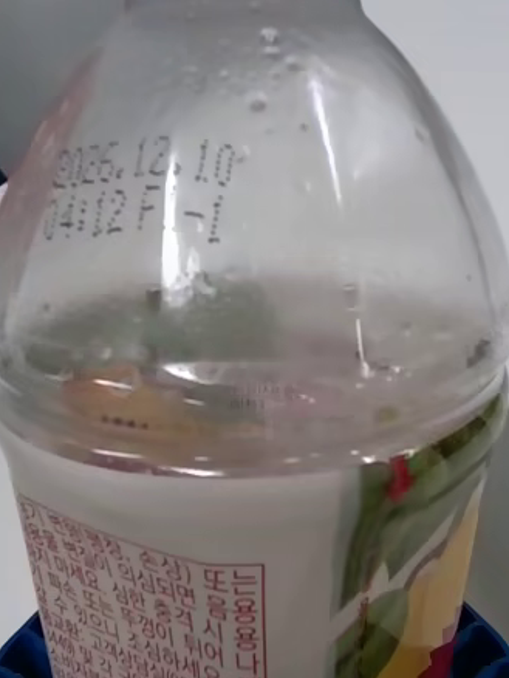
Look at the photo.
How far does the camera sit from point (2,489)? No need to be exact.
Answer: about 49cm
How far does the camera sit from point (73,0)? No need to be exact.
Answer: about 132cm
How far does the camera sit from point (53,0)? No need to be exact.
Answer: about 130cm
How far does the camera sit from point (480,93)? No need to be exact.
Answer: about 63cm
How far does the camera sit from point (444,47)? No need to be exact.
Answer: about 68cm
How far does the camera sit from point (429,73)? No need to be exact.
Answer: about 66cm
